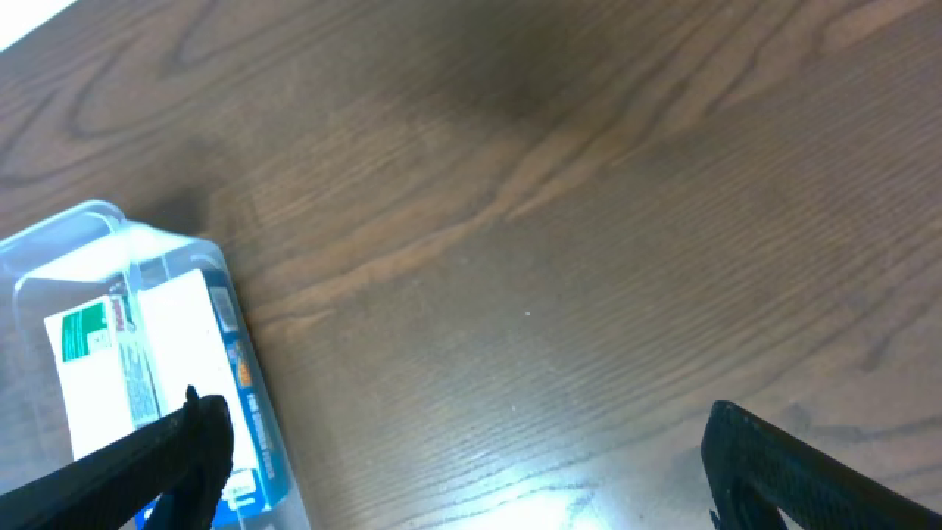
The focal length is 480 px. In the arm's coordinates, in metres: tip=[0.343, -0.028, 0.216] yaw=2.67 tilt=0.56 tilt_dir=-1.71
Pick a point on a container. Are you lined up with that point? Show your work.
Container: at (90, 255)
Going straight down, the gripper lands at: (535, 350)
Gap right in the image: about -0.301 m
Gap up in the image: about 0.061 m
Image right, in the arm's axes = (cos(yaw), sin(yaw)) = (cos(2.67), sin(2.67)) = (-0.891, 0.454)
Image up, in the arm's axes = (-sin(yaw), cos(yaw)) = (-0.454, -0.891)
Move = gap right * image right + gap up * image up = -0.301 * (-0.891, 0.454) + 0.061 * (-0.454, -0.891) = (0.240, -0.191) m
New position = tip + move = (0.343, -0.028) + (0.240, -0.191) = (0.583, -0.219) m
Length of the move = sqrt(0.240^2 + (-0.191)^2) = 0.307 m
Lined up (within 0.02 m)? 0.307 >= 0.02, so no
